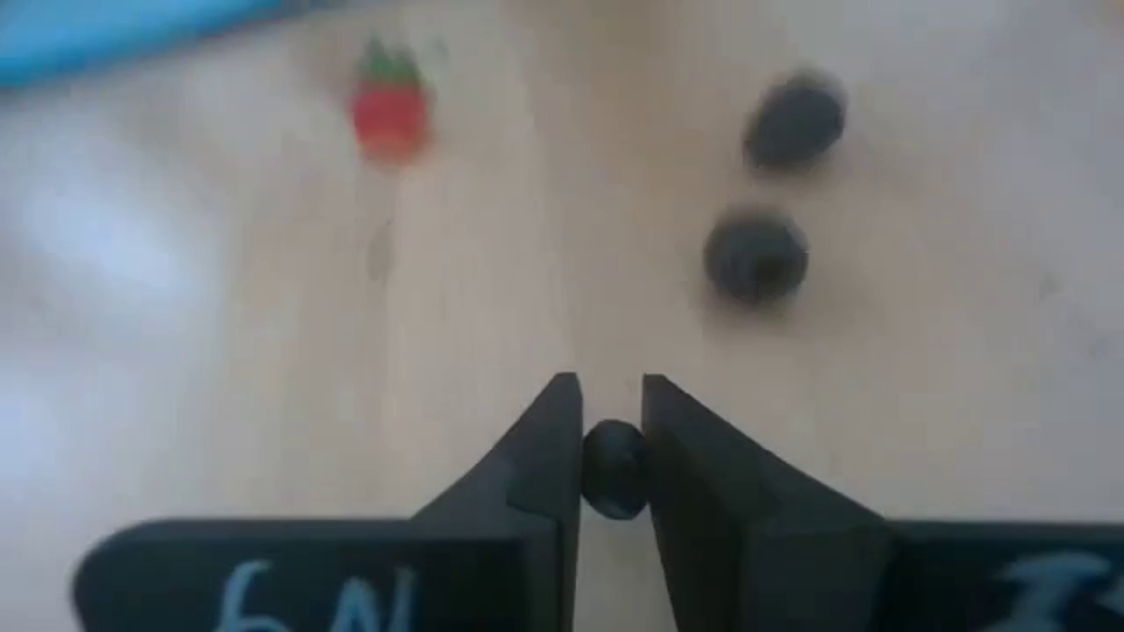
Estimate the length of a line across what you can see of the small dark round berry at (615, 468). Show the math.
Physical size ≈ 1.6 cm
Opposite edges: (615, 420), (615, 518)
Size in pixels = 518 - 420 = 98 px
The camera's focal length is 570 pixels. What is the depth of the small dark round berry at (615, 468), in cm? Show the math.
Depth = focal length * physical size / size in pixels = 570 * 1.6 / 98 = 9.3 cm
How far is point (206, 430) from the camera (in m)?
0.145
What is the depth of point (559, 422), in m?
0.082
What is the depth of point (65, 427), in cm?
15.0
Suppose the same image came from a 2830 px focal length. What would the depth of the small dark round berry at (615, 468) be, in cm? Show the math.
Depth = focal length * physical size / size in pixels = 2830 * 1.6 / 98 = 46.2 cm
